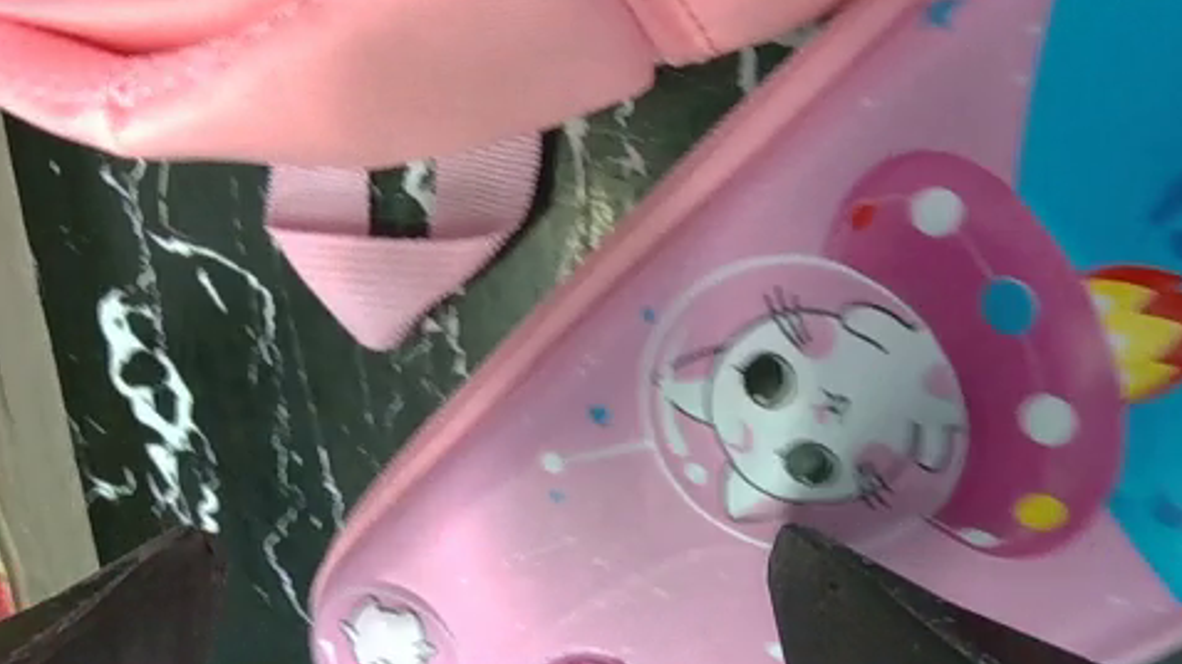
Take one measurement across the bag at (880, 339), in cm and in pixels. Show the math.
Actual size ≈ 9.5 cm
Endpoints: (702, 148), (1169, 651)
Apparent size = √((1169 - 702)² + (651 - 148)²) = 686 px
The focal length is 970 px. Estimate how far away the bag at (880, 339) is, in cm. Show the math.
Distance from the camera = focal length × actual size / apparent size = 970 × 9.5 / 686 = 13.4 cm
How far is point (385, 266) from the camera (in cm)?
20.2
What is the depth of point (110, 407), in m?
0.265
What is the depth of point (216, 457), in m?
0.253
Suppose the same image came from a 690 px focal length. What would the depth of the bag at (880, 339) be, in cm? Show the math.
Distance from the camera = focal length × actual size / apparent size = 690 × 9.5 / 686 = 9.6 cm
